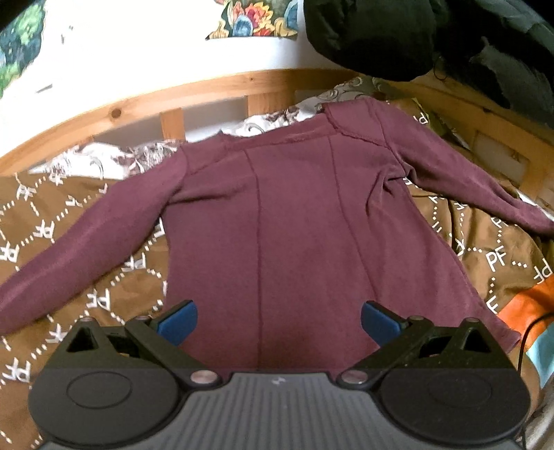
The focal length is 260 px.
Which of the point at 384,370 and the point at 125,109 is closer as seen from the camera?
the point at 384,370

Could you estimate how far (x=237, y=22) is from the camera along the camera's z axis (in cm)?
42.6

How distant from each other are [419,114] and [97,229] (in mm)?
546

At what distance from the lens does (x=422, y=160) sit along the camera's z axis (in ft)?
1.12

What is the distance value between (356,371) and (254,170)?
338mm

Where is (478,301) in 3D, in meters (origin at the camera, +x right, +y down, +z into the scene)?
(0.233, 0.072, 0.229)

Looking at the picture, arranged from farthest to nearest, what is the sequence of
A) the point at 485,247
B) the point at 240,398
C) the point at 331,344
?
the point at 485,247
the point at 331,344
the point at 240,398

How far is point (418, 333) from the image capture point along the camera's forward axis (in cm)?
7.9

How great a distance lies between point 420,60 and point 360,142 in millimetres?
196

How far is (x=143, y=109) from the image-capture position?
0.41 m

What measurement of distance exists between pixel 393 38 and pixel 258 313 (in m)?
0.42

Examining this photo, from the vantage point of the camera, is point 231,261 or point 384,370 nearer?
point 384,370

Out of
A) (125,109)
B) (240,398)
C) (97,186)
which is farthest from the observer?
(125,109)

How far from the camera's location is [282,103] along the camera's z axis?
0.54 metres

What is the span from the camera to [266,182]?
35.4cm

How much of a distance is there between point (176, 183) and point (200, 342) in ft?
0.74

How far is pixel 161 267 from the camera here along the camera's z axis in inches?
11.26

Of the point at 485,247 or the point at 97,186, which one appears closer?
the point at 485,247

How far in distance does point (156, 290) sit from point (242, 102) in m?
0.44

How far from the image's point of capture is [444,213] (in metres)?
0.31

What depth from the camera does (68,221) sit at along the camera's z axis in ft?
0.92

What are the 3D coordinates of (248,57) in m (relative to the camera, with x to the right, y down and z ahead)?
(-0.073, -0.429, 0.492)

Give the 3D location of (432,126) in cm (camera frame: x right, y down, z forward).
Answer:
(30.6, -22.8, 41.3)
